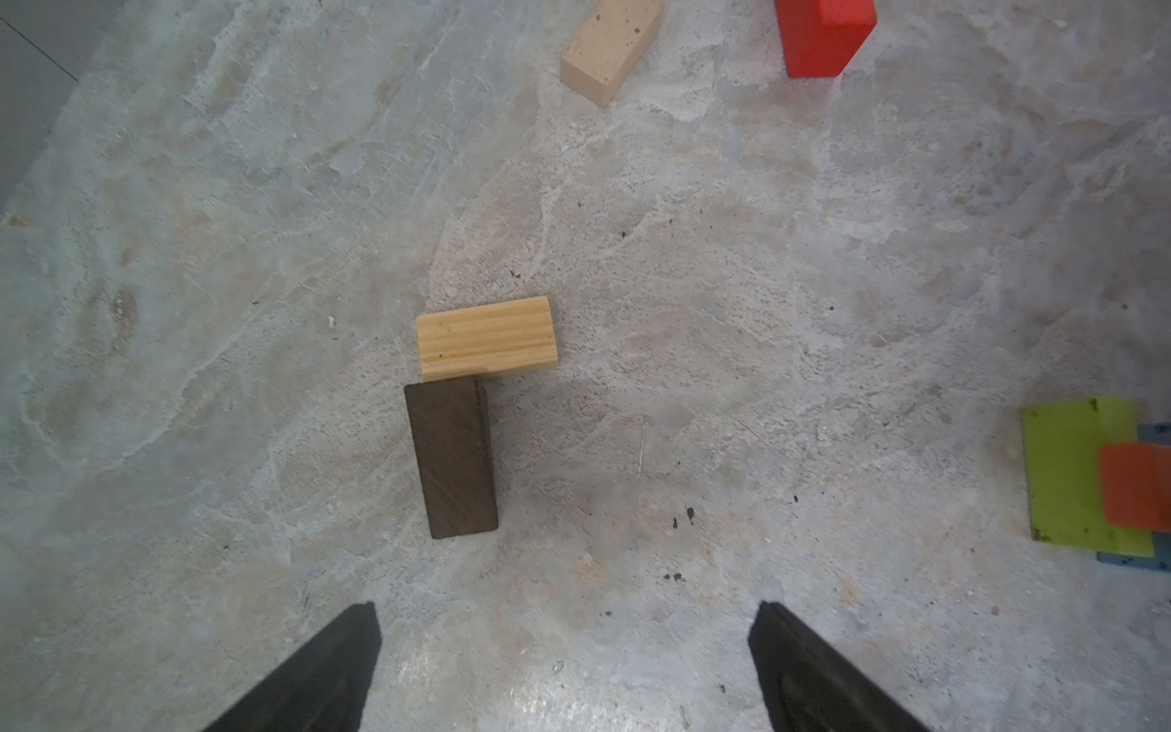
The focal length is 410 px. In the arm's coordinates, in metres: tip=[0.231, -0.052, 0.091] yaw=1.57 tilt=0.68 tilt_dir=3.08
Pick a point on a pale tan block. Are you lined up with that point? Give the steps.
Pale tan block: at (612, 44)
Going straight down, the gripper lands at: (551, 559)
Error right in the picture ≈ 0.030 m
Error up in the picture ≈ 0.237 m
Picture right, in the arm's axes = (cos(yaw), sin(yaw)) = (cos(1.57), sin(1.57)) = (0.001, 1.000)
Picture up, in the arm's axes = (-sin(yaw), cos(yaw)) = (-1.000, 0.001)
Move = error right × picture right + error up × picture up = 0.030 × (0.001, 1.000) + 0.237 × (-1.000, 0.001) = (-0.237, 0.030) m
Target = tip + move = (0.231, -0.052) + (-0.237, 0.030) = (-0.006, -0.022) m
Distance to move = √((-0.237)² + 0.030²) = 0.239 m
Lined up (within 0.02 m)? 0.239 ≥ 0.02, so no
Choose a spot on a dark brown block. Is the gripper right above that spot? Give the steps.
Dark brown block: at (452, 459)
Going straight down, the gripper lands at: (551, 559)
Error right in the picture ≈ -0.042 m
Error up in the picture ≈ 0.039 m
Picture right, in the arm's axes = (cos(yaw), sin(yaw)) = (cos(1.57), sin(1.57)) = (0.001, 1.000)
Picture up, in the arm's axes = (-sin(yaw), cos(yaw)) = (-1.000, 0.001)
Move = error right × picture right + error up × picture up = -0.042 × (0.001, 1.000) + 0.039 × (-1.000, 0.001) = (-0.039, -0.042) m
Target = tip + move = (0.231, -0.052) + (-0.039, -0.042) = (0.192, -0.094) m
Distance to move = √((-0.039)² + (-0.042)²) = 0.057 m
Lined up (within 0.02 m)? 0.057 ≥ 0.02, so no
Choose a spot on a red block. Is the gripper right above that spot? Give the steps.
Red block: at (824, 35)
Going straight down, the gripper lands at: (551, 559)
Error right in the picture ≈ 0.136 m
Error up in the picture ≈ 0.236 m
Picture right, in the arm's axes = (cos(yaw), sin(yaw)) = (cos(1.57), sin(1.57)) = (0.001, 1.000)
Picture up, in the arm's axes = (-sin(yaw), cos(yaw)) = (-1.000, 0.001)
Move = error right × picture right + error up × picture up = 0.136 × (0.001, 1.000) + 0.236 × (-1.000, 0.001) = (-0.236, 0.136) m
Target = tip + move = (0.231, -0.052) + (-0.236, 0.136) = (-0.005, 0.084) m
Distance to move = √((-0.236)² + 0.136²) = 0.272 m
Lined up (within 0.02 m)? 0.272 ≥ 0.02, so no
